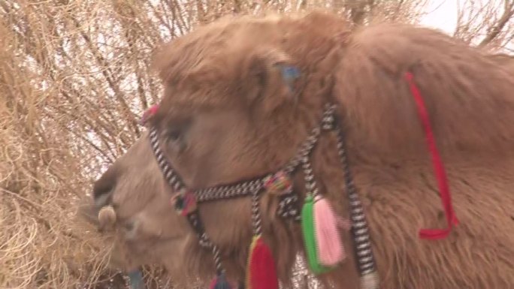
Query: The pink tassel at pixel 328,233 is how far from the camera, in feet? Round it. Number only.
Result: 7
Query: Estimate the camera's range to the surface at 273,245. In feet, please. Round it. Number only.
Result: 8
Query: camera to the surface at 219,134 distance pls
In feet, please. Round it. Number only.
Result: 8
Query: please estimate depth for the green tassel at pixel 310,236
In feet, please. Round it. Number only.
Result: 7
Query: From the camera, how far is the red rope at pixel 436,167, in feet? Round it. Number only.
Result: 7
